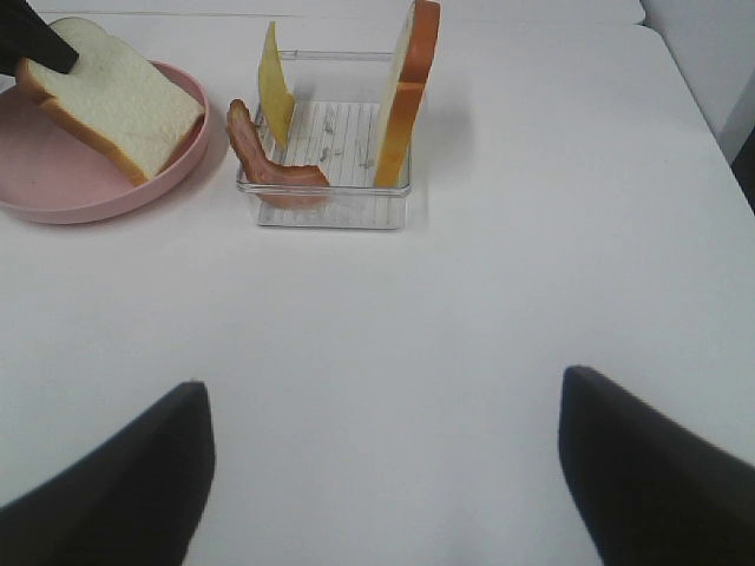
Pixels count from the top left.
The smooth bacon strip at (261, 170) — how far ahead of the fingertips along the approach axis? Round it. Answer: 0.35 m
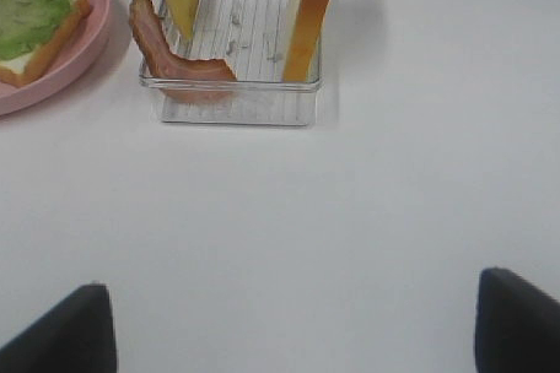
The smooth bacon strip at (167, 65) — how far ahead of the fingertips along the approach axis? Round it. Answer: 0.34 m
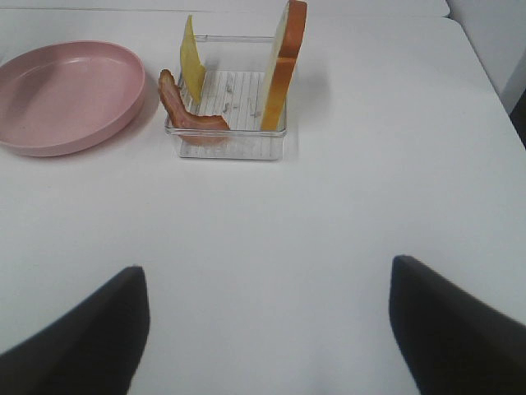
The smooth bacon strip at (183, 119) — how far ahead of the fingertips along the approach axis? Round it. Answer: 0.35 m
